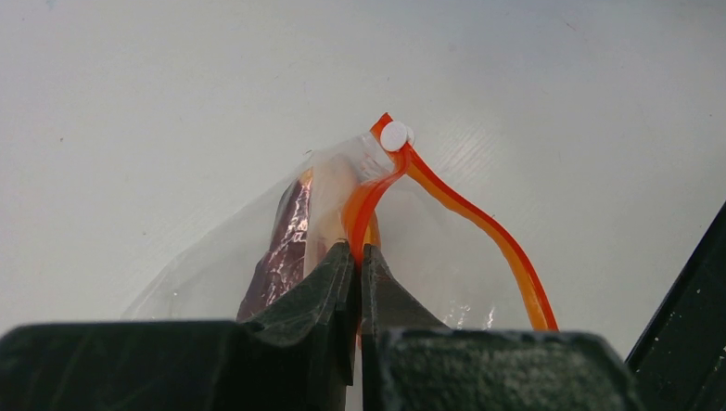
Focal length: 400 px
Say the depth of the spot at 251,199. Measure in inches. 13.6 inches
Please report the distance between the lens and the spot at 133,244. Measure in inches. 13.0 inches
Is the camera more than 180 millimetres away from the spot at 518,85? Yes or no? Yes
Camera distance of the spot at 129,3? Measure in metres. 0.422 metres
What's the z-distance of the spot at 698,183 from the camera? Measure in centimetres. 35.6 centimetres
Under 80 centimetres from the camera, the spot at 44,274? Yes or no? Yes
